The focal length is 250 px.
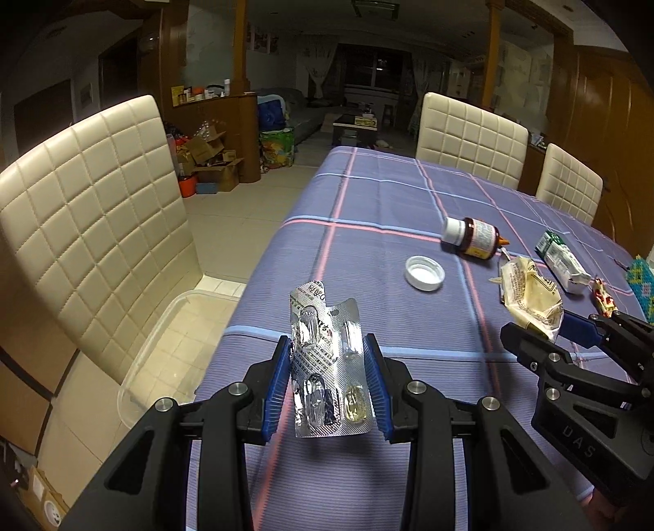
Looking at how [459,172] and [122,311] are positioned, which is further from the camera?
[459,172]

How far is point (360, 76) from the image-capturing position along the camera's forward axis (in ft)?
14.663

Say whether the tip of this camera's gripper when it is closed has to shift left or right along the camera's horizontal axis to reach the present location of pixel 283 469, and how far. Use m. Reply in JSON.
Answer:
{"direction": "left", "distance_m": 0.025}

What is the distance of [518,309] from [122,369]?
629 millimetres

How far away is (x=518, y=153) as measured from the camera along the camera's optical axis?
58.6cm

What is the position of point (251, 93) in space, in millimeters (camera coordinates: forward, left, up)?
(1670, 651, 1587)

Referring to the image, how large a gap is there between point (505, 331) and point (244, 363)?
17.7 centimetres

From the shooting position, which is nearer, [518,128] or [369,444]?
[369,444]

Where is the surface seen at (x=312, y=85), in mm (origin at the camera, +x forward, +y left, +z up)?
(4580, 357, 4459)

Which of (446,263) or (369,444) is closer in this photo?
(369,444)

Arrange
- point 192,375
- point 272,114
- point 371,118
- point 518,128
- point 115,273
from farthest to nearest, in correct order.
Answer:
point 371,118, point 272,114, point 518,128, point 192,375, point 115,273

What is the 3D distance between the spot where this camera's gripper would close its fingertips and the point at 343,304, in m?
0.023

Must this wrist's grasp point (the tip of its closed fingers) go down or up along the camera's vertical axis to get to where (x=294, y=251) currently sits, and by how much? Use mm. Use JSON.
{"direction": "up", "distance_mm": 62}

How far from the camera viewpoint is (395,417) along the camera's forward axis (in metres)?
0.067

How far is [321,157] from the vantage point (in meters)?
2.874

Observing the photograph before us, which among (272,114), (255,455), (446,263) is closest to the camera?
(255,455)

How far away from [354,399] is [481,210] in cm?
42.9

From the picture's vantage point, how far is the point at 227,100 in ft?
5.427

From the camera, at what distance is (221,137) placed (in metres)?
1.885

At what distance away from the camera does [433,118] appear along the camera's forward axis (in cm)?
59.5

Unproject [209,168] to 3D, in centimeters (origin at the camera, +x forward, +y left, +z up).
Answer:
(189.6, 103.7, 96.4)

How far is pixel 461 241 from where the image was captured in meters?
0.263

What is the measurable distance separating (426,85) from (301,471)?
6215 mm

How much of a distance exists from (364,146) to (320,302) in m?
3.429

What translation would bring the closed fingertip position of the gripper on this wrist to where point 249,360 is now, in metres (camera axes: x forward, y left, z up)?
(0.037, 0.055, -0.025)

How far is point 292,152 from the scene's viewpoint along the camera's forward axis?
8.248 ft

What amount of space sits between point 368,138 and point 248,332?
135.93 inches
